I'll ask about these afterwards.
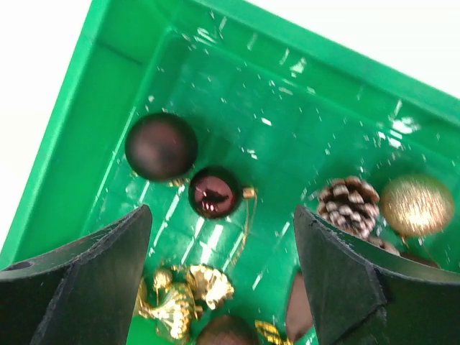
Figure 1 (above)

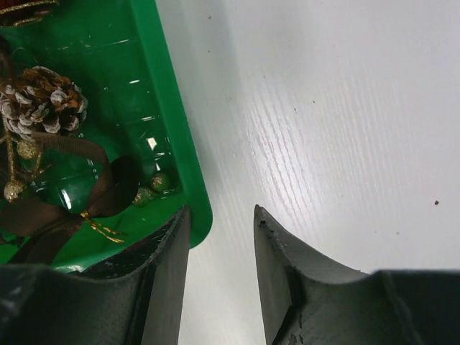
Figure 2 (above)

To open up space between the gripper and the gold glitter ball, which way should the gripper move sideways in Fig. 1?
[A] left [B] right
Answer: [A]
